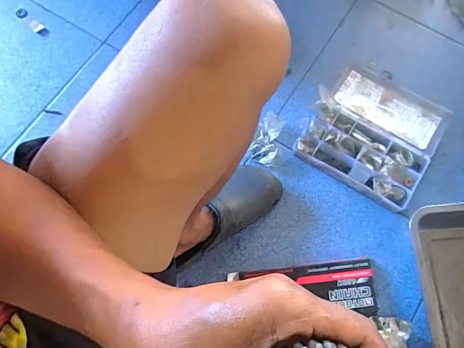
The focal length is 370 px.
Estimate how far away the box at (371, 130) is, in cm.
71.4
